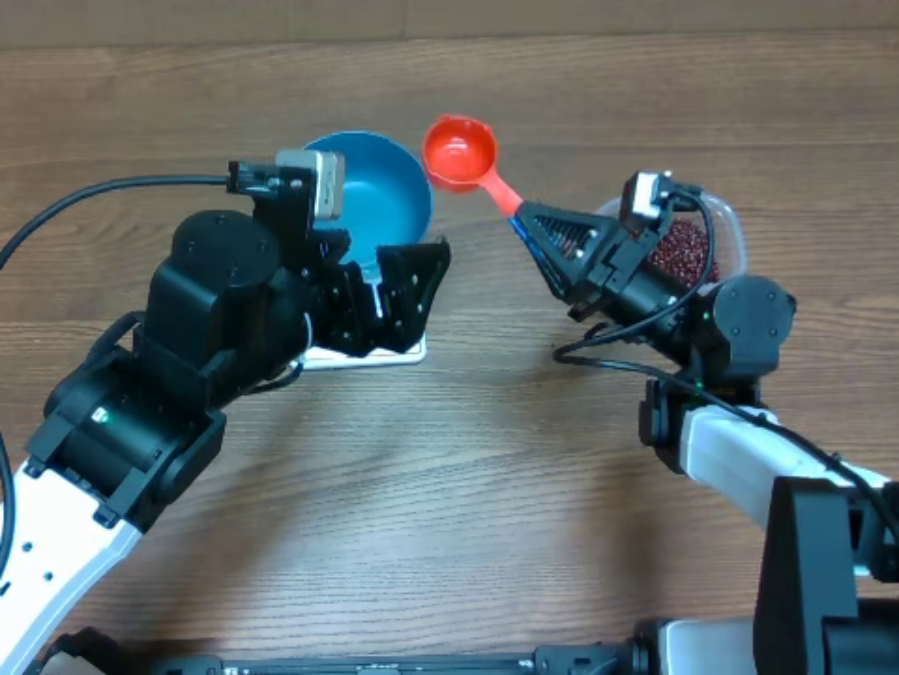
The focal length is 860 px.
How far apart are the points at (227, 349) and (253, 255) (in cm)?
5.8
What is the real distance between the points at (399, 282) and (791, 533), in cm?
25.7
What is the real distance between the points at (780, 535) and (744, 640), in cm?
11.7
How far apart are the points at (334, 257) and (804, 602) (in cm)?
37.4
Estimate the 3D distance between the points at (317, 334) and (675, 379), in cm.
32.1
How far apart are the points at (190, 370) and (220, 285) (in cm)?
5.7
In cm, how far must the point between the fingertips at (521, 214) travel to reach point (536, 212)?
1.3
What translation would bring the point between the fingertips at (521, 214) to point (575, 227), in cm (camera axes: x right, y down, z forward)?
4.3, 1.3, -1.4
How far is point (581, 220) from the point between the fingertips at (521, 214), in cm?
5.0
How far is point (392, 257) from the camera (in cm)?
52.5
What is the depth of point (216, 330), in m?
0.444
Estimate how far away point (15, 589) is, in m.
0.411
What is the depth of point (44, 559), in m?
0.416
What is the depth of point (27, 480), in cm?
43.0
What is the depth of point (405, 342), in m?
0.542
